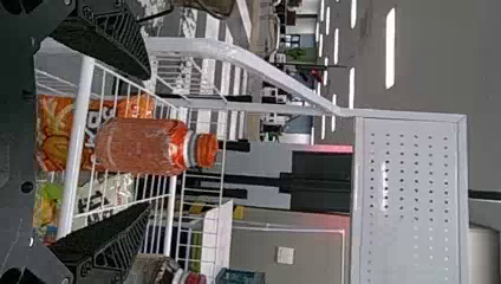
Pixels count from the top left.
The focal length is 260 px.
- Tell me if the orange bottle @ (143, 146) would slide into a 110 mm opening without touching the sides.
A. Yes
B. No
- A
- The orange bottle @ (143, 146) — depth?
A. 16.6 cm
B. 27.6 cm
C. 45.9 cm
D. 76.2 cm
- B
